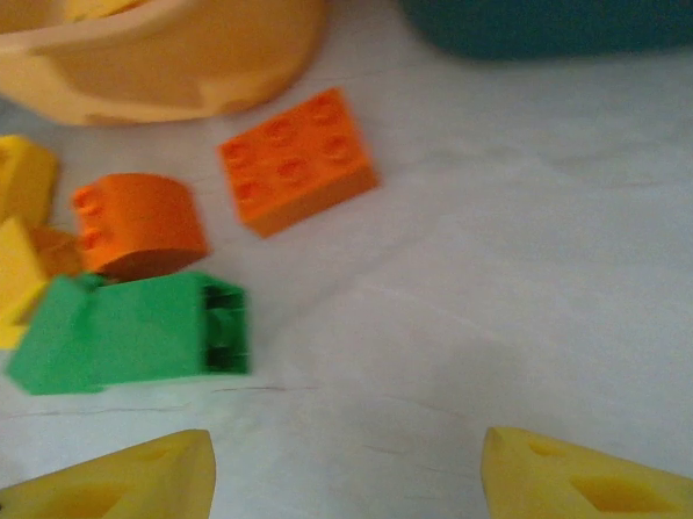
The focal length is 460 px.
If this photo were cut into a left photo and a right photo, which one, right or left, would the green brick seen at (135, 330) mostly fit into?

left

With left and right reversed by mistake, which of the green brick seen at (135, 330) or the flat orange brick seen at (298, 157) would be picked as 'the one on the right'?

the green brick

